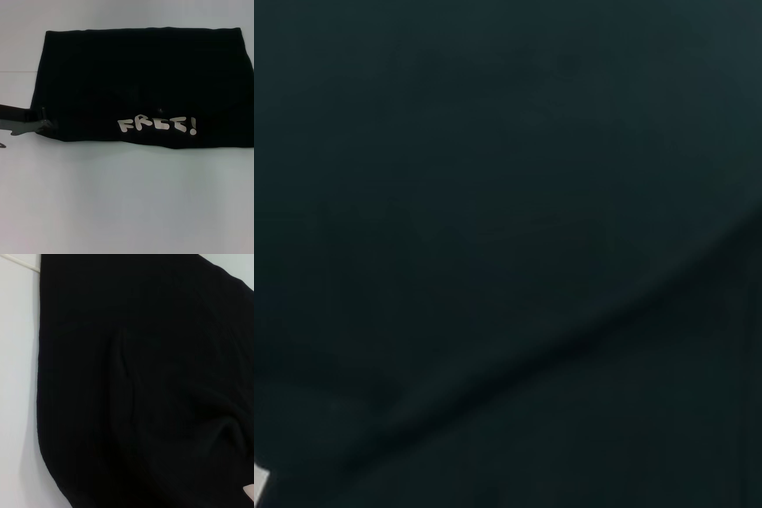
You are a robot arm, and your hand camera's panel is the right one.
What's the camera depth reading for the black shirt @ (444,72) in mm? 321 millimeters.
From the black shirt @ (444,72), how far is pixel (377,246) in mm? 61 millimeters.
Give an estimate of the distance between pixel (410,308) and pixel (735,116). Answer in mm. 100 millimeters.
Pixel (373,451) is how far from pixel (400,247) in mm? 58 millimeters.
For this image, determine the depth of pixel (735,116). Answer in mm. 280 millimeters.
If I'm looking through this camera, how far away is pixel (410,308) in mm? 284 millimeters.
